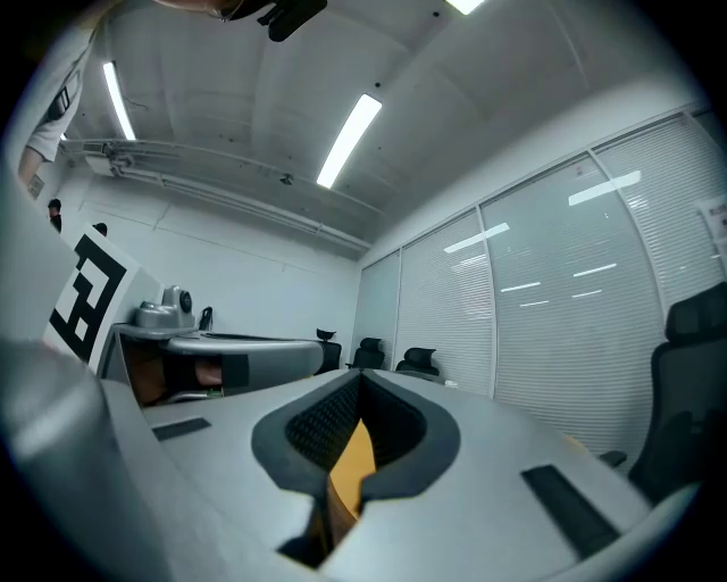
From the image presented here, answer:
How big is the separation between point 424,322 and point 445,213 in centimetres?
115.3

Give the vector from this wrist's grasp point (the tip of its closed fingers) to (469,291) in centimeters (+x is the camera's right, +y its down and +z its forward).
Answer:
(84.7, -1.9, 114.4)

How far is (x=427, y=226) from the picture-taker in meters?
1.840

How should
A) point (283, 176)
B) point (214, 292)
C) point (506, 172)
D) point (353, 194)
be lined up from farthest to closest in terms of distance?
point (353, 194)
point (214, 292)
point (283, 176)
point (506, 172)

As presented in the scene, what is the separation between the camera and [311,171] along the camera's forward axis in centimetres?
249.3

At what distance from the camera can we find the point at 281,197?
2.668 meters

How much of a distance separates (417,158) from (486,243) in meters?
1.779

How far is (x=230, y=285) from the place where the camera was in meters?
2.204

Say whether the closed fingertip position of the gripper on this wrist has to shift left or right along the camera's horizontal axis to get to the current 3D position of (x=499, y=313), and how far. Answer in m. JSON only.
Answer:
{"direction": "right", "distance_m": 0.935}

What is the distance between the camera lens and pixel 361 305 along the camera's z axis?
108.68 inches

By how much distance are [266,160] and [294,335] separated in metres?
2.959

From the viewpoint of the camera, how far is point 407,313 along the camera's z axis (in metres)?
1.821

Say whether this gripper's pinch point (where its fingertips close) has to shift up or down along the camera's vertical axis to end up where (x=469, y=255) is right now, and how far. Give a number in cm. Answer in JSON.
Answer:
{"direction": "up", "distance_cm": 32.7}

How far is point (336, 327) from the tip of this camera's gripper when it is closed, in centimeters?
280.6

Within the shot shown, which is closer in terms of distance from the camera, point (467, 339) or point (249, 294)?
point (467, 339)

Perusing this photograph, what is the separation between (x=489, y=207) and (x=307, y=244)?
2735 mm

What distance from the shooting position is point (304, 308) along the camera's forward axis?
266.7cm

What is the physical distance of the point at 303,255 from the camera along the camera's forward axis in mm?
2875

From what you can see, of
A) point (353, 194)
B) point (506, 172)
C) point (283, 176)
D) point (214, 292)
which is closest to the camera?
point (506, 172)

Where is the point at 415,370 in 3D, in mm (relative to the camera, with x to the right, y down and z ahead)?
(425, 700, 1338)

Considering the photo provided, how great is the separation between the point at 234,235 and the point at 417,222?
2838 mm

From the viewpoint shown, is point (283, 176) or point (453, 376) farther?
point (283, 176)

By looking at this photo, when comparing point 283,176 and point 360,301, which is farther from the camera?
point 360,301

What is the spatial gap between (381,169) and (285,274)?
2.259 meters

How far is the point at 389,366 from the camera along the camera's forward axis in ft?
5.972

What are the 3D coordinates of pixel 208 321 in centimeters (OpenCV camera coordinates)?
(-205.8, 44.5, 177.2)

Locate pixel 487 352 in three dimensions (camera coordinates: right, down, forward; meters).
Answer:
(0.852, 0.455, 0.997)
